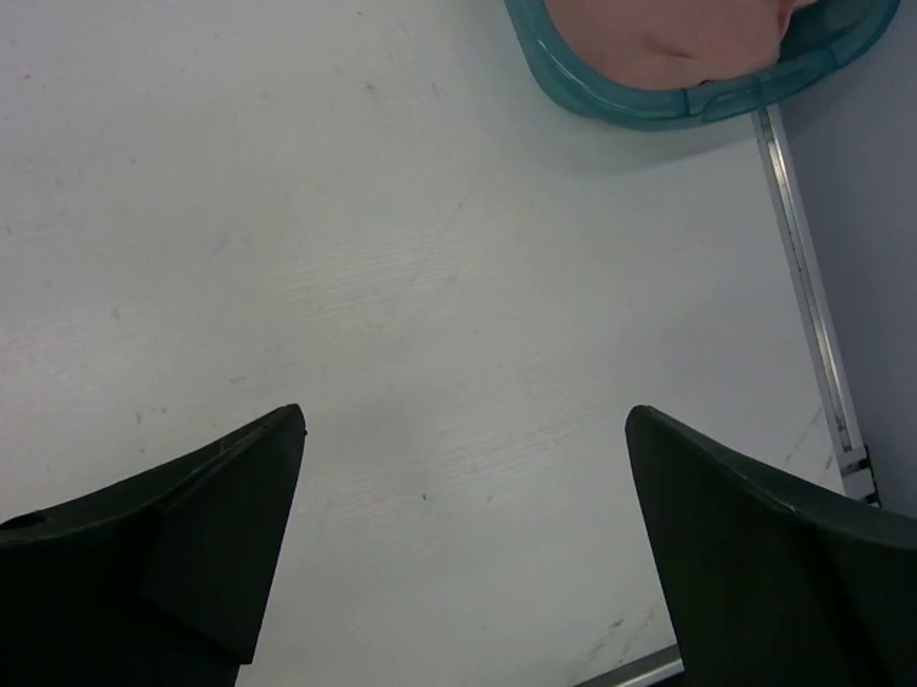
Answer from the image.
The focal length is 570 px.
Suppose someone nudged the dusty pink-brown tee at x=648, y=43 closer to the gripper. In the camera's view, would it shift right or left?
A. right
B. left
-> B
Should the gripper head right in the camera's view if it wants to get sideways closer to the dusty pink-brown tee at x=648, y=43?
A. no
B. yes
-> B
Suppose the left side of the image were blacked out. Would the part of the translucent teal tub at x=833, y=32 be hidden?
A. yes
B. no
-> B
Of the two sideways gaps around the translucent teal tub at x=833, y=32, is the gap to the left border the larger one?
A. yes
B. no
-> A
